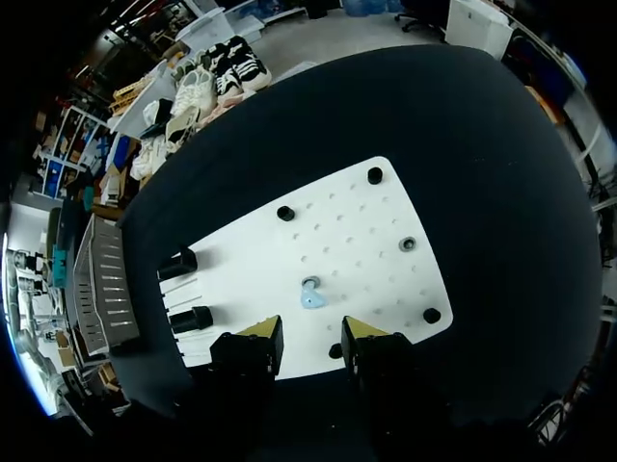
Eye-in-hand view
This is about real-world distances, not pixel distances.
What's the straight distance from the spot at x=336, y=395 over to the spot at x=331, y=133? -> approx. 10.0 inches
What's the straight distance from the spot at x=379, y=239 over to the spot at x=380, y=140? -> approx. 3.8 inches
What's the straight distance from the spot at x=339, y=377 over to the spot at x=448, y=128? -> approx. 10.5 inches
What's the depth of the spot at x=336, y=395 in this frame? -> approx. 5.9 inches
Which lies at a shorter distance from the camera: the spot at x=279, y=141 or the spot at x=339, y=377? -> the spot at x=339, y=377
Report the depth value at the spot at x=380, y=140. -> approx. 6.6 inches
Does the spot at x=331, y=133 appear closer to the camera than the spot at x=379, y=239 in this picture? Yes or no? -> no
Let me know the depth of the spot at x=448, y=128. -> approx. 6.0 inches
